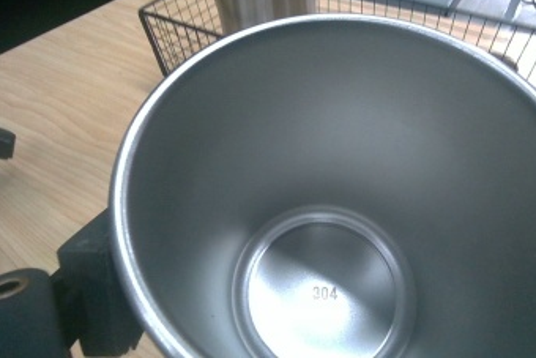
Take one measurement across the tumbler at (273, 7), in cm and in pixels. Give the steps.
Real size ≈ 8.1 cm
Edges: (218, 7), (314, 7)
Apparent size = 314 - 218 = 96 px
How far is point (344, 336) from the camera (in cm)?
10.5
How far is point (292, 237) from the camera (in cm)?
12.6
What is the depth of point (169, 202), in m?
0.08
